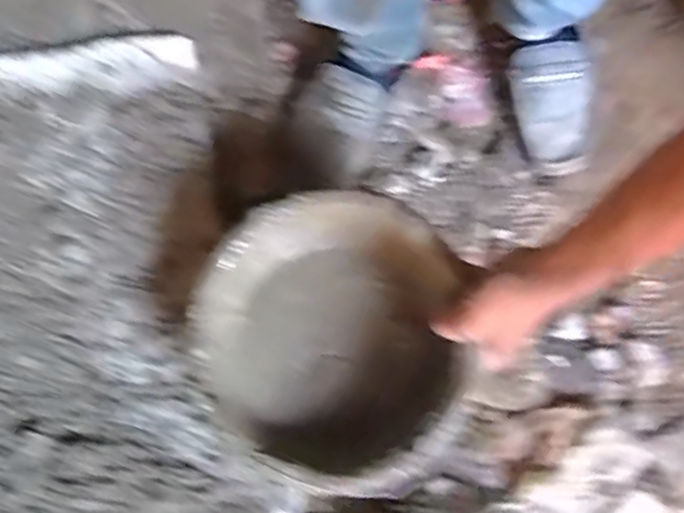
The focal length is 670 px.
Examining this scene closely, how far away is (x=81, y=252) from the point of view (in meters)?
0.69

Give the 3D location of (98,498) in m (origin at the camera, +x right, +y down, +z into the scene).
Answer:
(-0.237, 0.235, 0.643)

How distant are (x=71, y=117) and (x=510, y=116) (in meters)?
0.52

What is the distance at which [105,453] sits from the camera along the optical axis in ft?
2.17

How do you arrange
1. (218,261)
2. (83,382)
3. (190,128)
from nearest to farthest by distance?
(218,261)
(83,382)
(190,128)

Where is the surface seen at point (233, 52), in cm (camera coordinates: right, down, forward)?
(-12.8, -23.8, 78.0)

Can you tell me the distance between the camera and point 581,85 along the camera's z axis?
81.3 centimetres

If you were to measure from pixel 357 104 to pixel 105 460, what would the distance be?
465 millimetres

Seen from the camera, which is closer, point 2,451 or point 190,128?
point 2,451

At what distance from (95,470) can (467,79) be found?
634 millimetres

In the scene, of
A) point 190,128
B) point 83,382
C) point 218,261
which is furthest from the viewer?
point 190,128

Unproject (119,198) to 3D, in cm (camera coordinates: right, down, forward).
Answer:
(-24.0, -6.3, 71.4)

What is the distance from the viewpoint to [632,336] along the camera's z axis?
778 millimetres

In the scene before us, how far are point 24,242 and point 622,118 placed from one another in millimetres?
725

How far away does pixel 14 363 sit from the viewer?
0.66 meters

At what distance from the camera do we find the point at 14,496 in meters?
0.62

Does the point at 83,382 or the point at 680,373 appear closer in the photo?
the point at 83,382

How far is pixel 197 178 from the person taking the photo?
0.74m

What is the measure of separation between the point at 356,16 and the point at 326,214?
0.21 m

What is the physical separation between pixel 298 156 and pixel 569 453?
0.45 m

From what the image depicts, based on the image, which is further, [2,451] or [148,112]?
[148,112]

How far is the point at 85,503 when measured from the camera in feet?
2.09

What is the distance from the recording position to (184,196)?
0.74m
